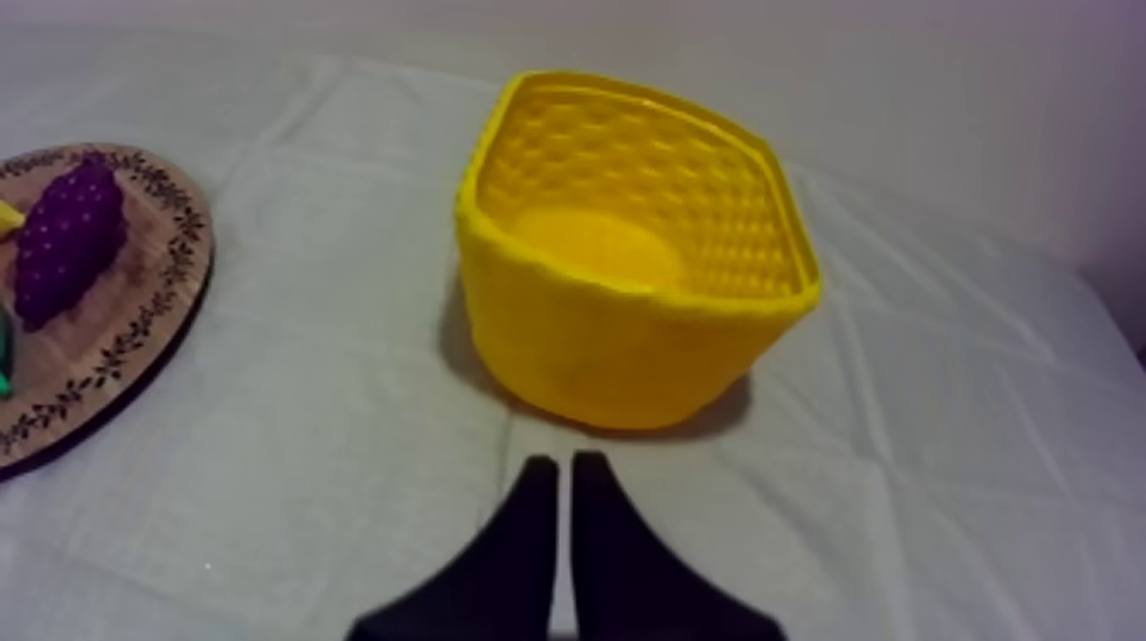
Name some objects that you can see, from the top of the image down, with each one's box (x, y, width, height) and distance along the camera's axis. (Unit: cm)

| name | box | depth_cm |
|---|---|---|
| yellow basket | [457, 72, 363, 358] | 46.3 |
| brown round plate | [0, 143, 213, 334] | 27.2 |
| purple toy grapes | [14, 153, 112, 178] | 29.4 |

